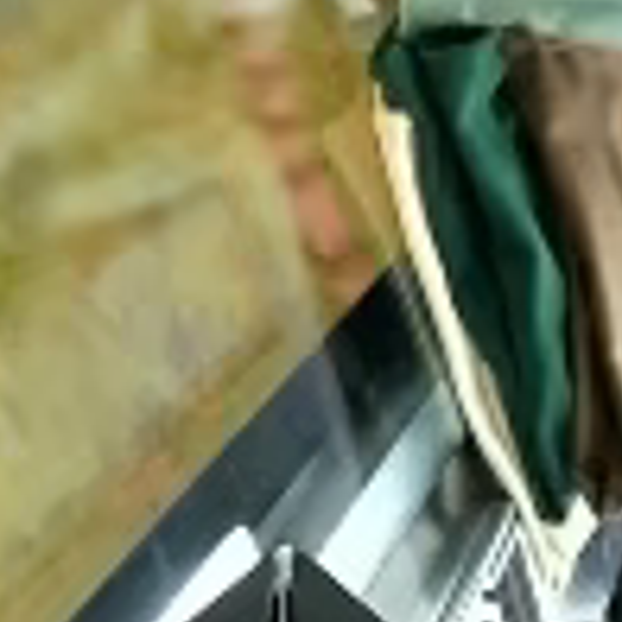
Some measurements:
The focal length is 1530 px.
<question>Now find how far the point at (85, 447) is from the point at (580, 352).
(A) 0.398 meters
(B) 0.110 meters
(C) 0.209 meters
(D) 0.759 meters</question>
<answer>A</answer>
<question>For this image, is the point at (345, 568) less than 0.33 meters away from the camera?
(A) Yes
(B) No</question>
<answer>B</answer>
<question>What's the camera depth reading for the point at (333, 428)?
(A) 0.451 meters
(B) 0.785 meters</question>
<answer>B</answer>
<question>How far from the camera would you say the point at (485, 409) is?
(A) 0.909 meters
(B) 1.726 meters</question>
<answer>A</answer>
